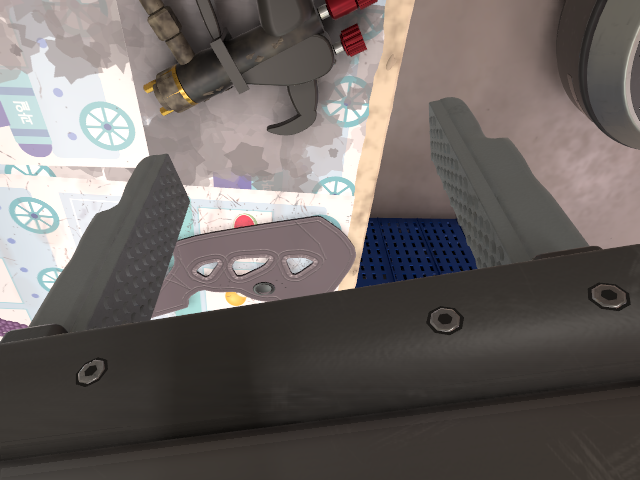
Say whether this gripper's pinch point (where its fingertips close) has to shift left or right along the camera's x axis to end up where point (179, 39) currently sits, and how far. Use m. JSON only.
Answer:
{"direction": "left", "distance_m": 0.088}

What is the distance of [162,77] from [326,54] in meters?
0.115

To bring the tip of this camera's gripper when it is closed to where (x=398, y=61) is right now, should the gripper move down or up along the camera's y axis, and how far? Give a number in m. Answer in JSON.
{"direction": "up", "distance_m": 0.104}

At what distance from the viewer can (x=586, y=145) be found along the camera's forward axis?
124.0 centimetres

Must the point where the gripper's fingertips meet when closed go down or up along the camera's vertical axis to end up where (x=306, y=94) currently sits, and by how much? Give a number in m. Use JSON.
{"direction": "up", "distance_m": 0.078}

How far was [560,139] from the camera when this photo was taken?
4.019 ft

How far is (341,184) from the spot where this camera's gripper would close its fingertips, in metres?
0.257

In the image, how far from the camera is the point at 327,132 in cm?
37.2

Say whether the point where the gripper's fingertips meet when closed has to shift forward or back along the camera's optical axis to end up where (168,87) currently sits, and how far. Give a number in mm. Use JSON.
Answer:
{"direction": "forward", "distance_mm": 164}

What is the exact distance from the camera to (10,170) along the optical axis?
38.4 cm

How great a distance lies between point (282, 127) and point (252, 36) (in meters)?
0.069

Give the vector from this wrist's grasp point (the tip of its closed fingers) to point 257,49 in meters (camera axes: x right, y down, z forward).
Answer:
(-0.035, -0.098, 0.151)

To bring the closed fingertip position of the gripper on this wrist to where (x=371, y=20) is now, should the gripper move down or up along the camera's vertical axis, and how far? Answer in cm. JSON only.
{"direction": "up", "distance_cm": 12.6}

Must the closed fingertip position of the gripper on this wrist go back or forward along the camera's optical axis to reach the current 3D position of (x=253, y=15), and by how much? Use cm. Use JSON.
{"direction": "forward", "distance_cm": 16.3}

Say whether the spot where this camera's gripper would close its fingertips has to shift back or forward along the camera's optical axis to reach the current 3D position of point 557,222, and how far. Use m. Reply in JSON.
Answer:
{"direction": "back", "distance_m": 0.062}

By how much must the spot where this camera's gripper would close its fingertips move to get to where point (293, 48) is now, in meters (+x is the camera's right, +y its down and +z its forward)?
(-0.011, -0.100, 0.153)

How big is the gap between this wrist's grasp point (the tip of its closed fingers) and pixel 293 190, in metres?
0.258

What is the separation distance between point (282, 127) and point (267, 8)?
0.085m

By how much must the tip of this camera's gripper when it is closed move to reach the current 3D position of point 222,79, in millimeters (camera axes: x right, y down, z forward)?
(-61, -82, 162)

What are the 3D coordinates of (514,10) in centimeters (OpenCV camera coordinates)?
(43.5, -51.3, 101.3)
